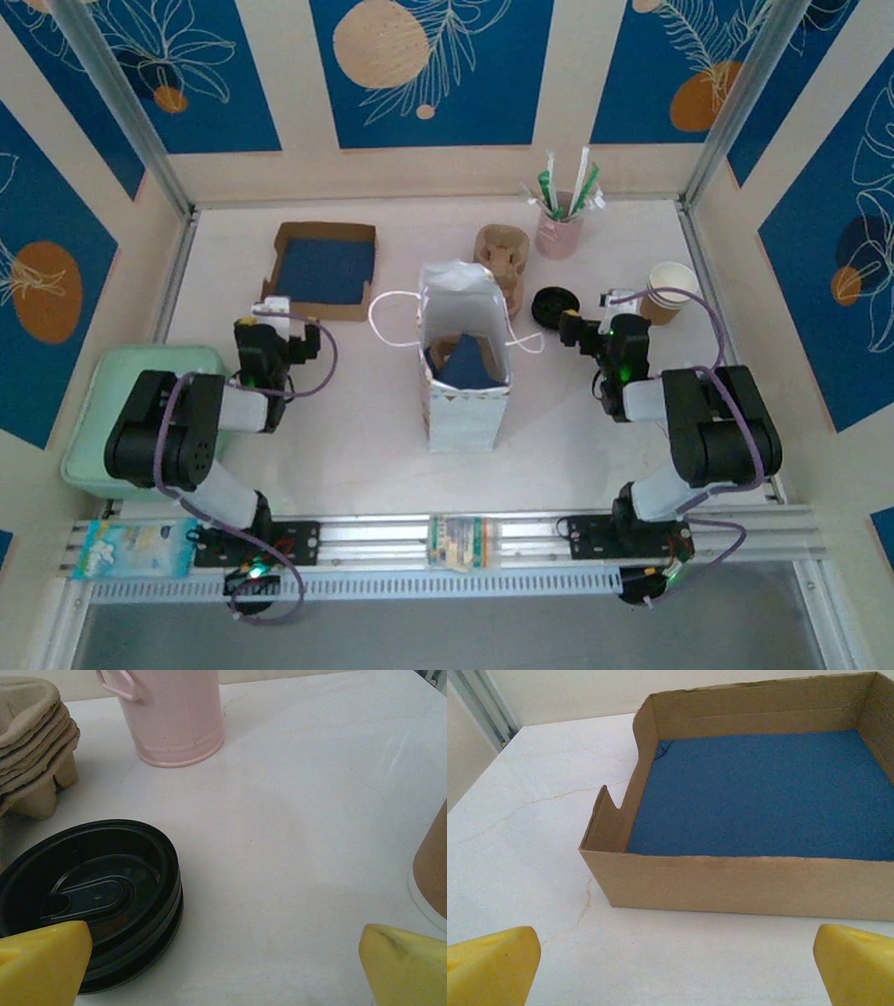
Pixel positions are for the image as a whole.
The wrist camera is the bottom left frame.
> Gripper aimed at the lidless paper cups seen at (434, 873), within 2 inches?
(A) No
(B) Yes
(A) No
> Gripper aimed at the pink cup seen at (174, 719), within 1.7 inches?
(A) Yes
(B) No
(B) No
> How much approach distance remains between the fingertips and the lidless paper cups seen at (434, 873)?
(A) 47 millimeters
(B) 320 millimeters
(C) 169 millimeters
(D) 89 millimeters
(A) 47 millimeters
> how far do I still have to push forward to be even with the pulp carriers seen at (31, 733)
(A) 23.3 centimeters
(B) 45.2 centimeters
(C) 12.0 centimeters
(C) 12.0 centimeters
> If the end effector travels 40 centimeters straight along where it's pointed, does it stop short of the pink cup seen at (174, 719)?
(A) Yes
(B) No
(B) No
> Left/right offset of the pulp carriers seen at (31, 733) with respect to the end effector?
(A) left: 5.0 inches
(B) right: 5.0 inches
(A) left: 5.0 inches
